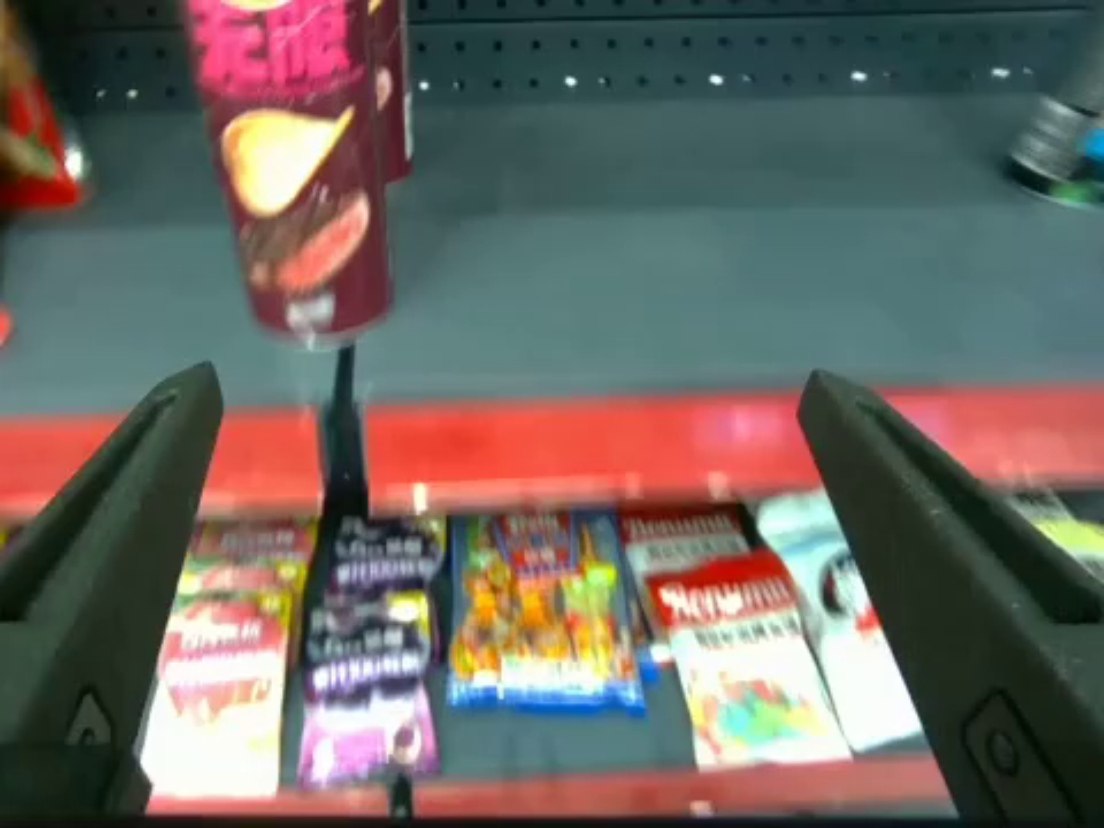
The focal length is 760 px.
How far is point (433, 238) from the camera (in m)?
0.385
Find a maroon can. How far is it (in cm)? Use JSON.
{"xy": [284, 60], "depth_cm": 24.6}
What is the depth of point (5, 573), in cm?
8.2
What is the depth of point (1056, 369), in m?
0.307
